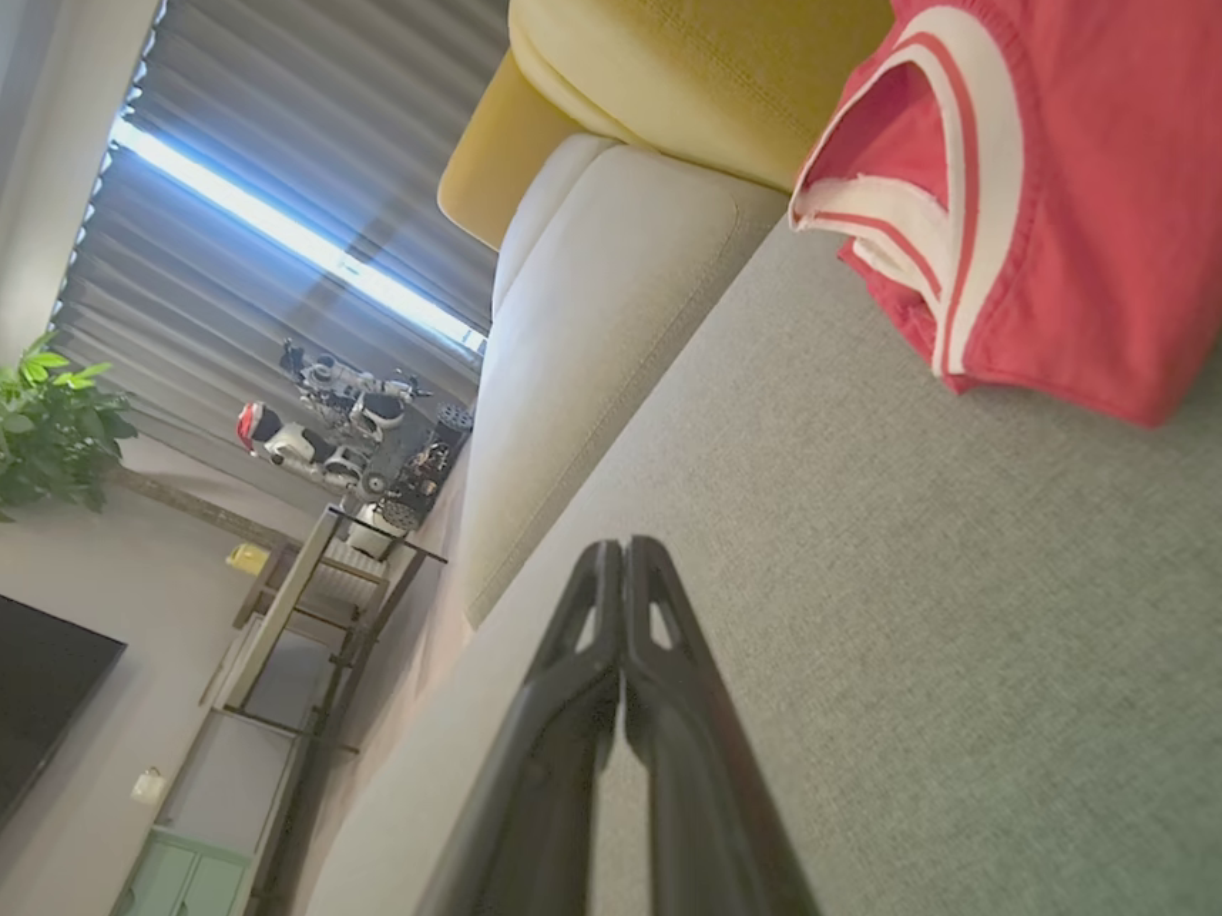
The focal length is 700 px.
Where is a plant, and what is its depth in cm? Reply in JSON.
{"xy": [42, 429], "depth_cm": 298.8}
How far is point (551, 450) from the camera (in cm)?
72.0
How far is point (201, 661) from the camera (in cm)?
298.1
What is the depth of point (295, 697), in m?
2.743
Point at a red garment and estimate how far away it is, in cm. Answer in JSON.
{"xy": [1054, 168], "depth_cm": 16.6}
